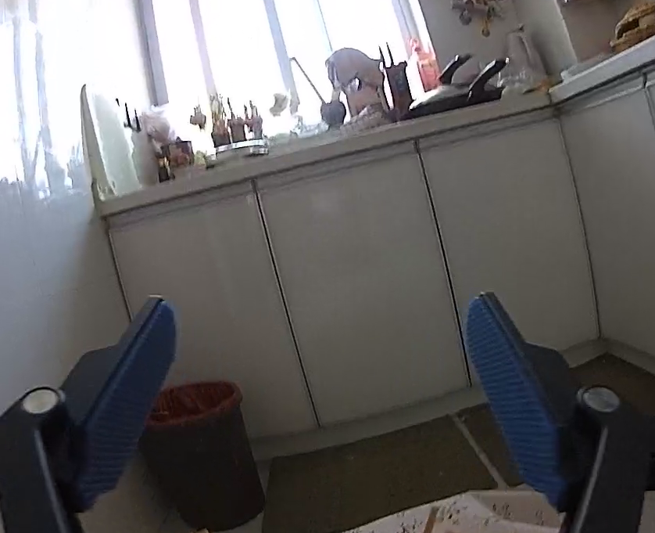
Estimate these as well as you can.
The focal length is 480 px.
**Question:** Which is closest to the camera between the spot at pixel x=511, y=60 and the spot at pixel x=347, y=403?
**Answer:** the spot at pixel x=347, y=403

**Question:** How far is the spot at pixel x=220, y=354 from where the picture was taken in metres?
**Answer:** 1.18 m

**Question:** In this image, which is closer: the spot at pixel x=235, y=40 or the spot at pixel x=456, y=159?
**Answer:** the spot at pixel x=456, y=159

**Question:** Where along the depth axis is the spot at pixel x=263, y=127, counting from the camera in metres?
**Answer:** 1.70 m

